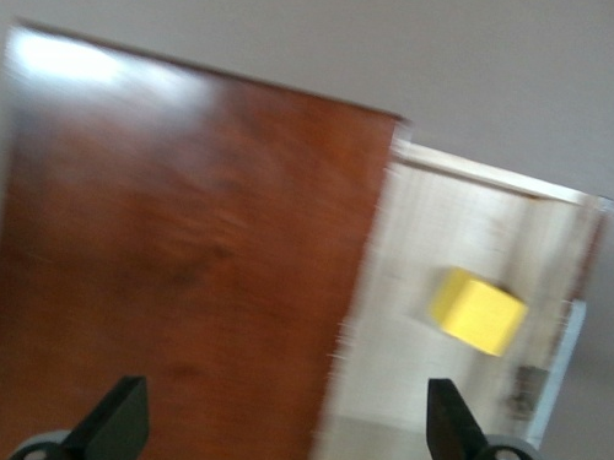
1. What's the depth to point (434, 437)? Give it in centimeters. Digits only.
14
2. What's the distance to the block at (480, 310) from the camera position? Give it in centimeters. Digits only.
40
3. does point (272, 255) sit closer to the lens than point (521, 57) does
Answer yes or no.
Yes.
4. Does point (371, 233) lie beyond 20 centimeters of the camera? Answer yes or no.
Yes.
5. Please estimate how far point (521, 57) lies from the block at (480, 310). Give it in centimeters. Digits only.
29
